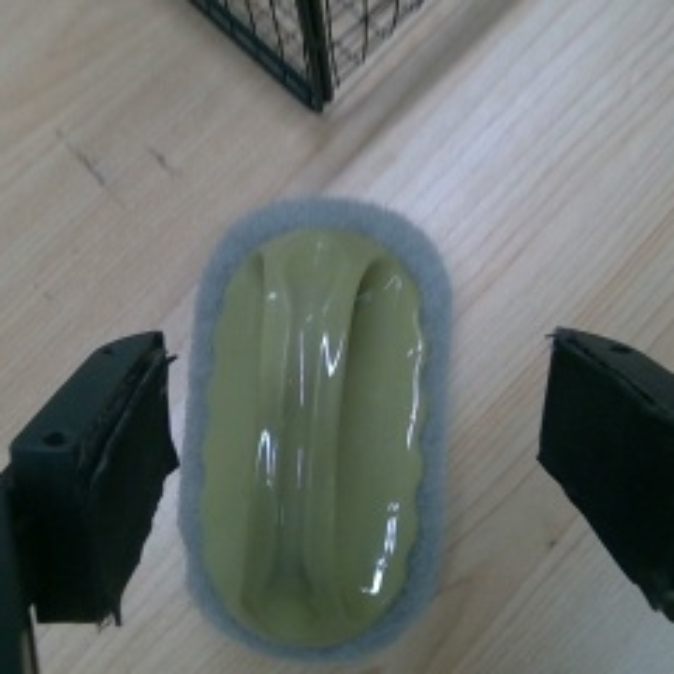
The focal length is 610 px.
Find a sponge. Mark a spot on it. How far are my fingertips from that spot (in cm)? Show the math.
Where the fingertips would meet: pixel (344, 377), depth ≈ 11.4 cm
Sponge: pixel (318, 358), depth ≈ 15.6 cm
Ahead = object depth - fingertip depth = 15.6 - 11.4 = 4.2 cm
Right of the fingertips ≈ -0.3 cm
Down from the fingertips ≈ -0.2 cm
Distance = sqrt(ahead^2 + right^2 + down^2) = sqrt(4.2^2 + (-0.3)^2 + (-0.2)^2) = 4.2 cm
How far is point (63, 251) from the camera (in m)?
0.221
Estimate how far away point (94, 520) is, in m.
0.072
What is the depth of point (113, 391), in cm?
8.2
